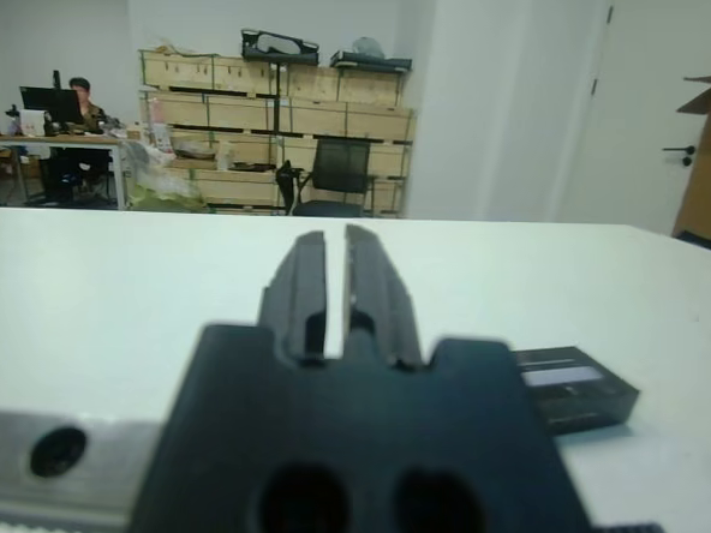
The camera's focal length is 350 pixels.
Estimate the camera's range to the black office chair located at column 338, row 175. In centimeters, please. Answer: 244.3cm.
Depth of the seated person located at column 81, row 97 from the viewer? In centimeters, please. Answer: 258.0cm.
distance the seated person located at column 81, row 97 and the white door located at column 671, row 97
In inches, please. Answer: 156.9in.
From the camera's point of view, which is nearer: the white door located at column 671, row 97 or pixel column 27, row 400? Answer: Pixel column 27, row 400.
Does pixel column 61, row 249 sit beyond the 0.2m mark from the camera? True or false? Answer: True.
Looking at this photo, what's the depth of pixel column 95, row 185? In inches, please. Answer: 115.5in.
